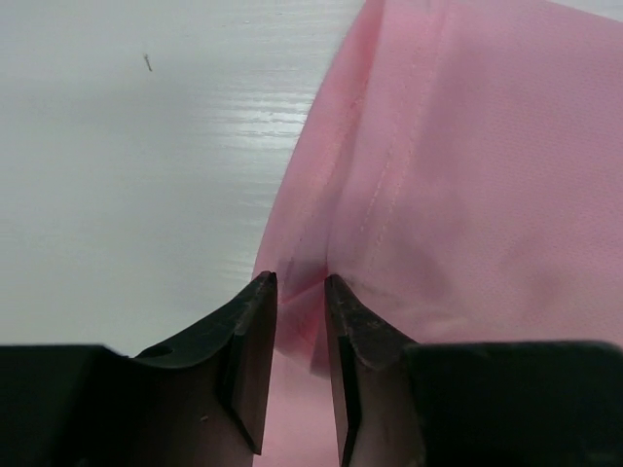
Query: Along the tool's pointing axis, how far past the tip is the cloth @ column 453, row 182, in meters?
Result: That'd be 0.011 m.
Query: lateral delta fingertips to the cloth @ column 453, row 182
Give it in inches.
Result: From here, 2.0 in right.
